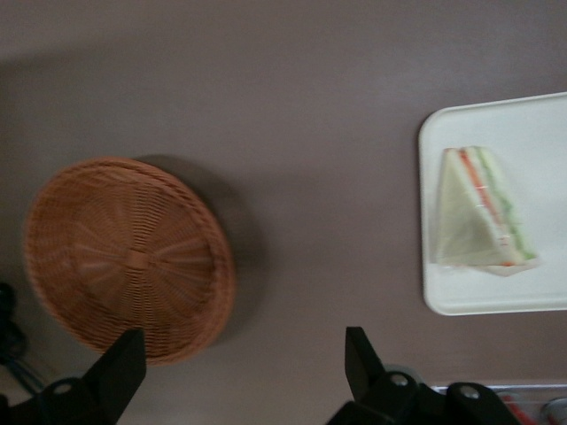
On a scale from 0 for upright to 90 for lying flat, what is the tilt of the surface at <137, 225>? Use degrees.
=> 86°
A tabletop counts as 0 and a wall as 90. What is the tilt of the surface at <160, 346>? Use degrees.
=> 50°
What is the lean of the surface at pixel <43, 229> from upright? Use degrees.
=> 38°
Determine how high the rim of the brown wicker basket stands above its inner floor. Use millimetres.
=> 47 millimeters
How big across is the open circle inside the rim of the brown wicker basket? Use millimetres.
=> 272 millimeters
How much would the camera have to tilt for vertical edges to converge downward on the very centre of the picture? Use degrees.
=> 16°
